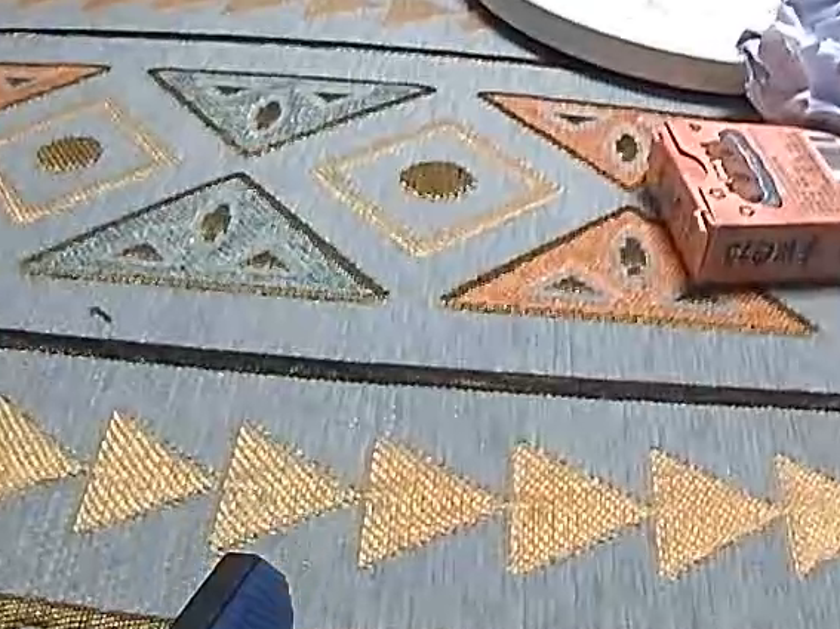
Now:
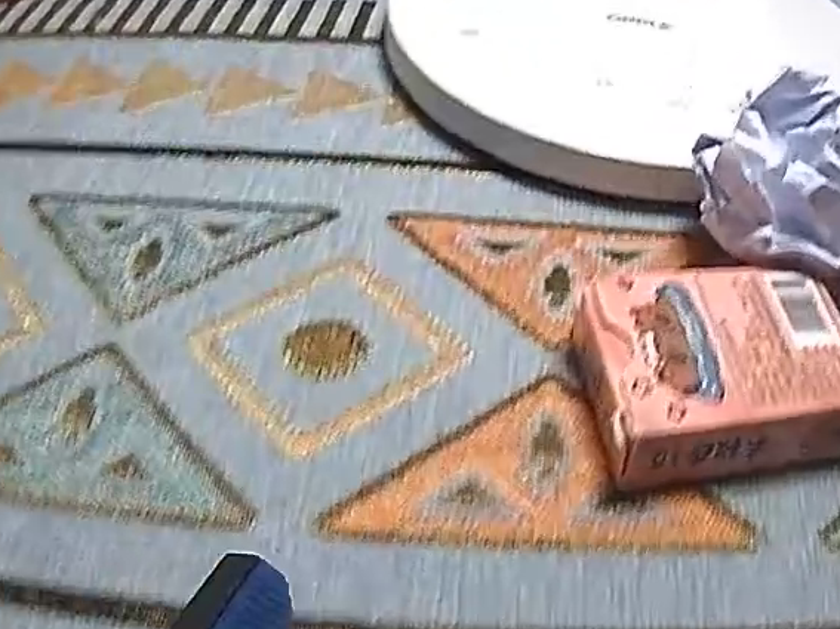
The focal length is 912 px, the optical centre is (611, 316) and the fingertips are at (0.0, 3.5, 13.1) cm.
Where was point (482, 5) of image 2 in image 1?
out of view
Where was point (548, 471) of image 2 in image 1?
[636, 271]
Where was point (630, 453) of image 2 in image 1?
[709, 244]
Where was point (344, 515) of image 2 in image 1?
[466, 295]
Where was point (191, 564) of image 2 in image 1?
[332, 330]
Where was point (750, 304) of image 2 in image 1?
[794, 148]
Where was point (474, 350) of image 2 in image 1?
[564, 186]
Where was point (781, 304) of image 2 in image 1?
[818, 151]
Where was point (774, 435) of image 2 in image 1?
[822, 242]
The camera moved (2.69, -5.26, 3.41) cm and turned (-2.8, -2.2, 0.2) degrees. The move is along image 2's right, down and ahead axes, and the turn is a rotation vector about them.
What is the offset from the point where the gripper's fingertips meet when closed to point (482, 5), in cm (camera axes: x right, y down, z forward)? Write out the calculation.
In image 1: out of view, so can't triangulate
Depth ≈ 26.9 cm
Right of the camera ≈ -4.0 cm
Down from the camera ≈ -9.6 cm
Offset = (right, down, depth) − fingertips = (-4.0, -9.6, 26.9) − (0.0, 3.5, 13.1) = (-4.0, -13.1, 13.8) cm
Would the fingertips close on that exact spot? no
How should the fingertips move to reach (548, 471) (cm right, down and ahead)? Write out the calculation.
In image 1: (636, 271)
Lens distortion: small
With the camera's turn undone = (636, 271) rotated by (2.8, 2.2, -0.2) degrees = (671, 226)
Parallax in y = 226 − 471 = -245 px
Pixels from centre = 226 − 316 = -90 px
Depth = (focal length × move down − pixels from centre × move ahead) / parallax = (912 × (-5.26) − (-90) × 3.41) / (-245) = (-4797.12 − (-306.9)) / (-245) = -4490.22 / (-245) = 18.3 cm
Right of the camera = (x − centre x) × depth / focal length = (548 − 611) × 18.3 / 912 = -1.3 cm
Down from the camera = (y − centre y) × depth / focal length = (471 − 316) × 18.3 / 912 = 3.1 cm
Offset = (right, down, depth) − fingertips = (-1.3, 3.1, 18.3) − (0.0, 3.5, 13.1) = (-1.3, -0.4, 5.2) cm
Would the fingertips close on that exact spot? no
